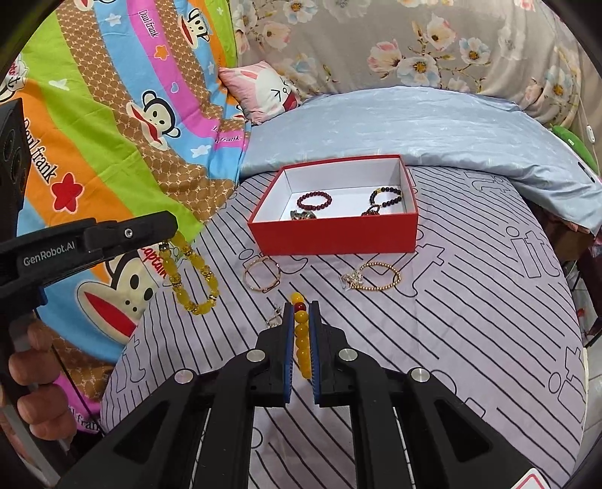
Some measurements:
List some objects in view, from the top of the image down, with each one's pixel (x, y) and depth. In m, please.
pink pillow: [263, 94], 0.878 m
red box: [340, 228], 0.289 m
thin gold bracelet: [354, 280], 0.286 m
silver charm: [353, 280], 0.286 m
silver charm: [276, 320], 0.278 m

